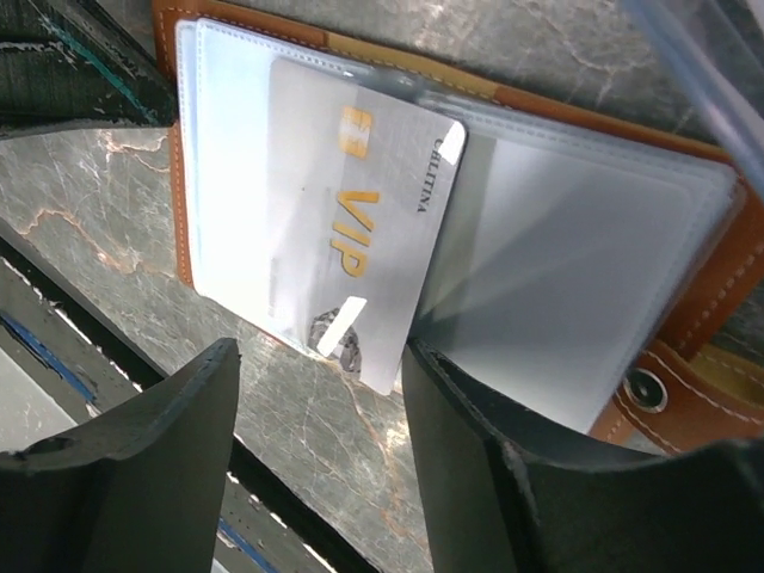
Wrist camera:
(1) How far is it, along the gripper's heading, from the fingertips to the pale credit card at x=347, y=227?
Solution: 0.8 inches
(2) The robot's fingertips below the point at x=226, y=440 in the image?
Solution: No
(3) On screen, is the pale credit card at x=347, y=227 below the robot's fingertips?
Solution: No
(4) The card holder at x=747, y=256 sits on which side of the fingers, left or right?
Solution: Right
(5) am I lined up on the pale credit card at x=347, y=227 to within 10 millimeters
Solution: No
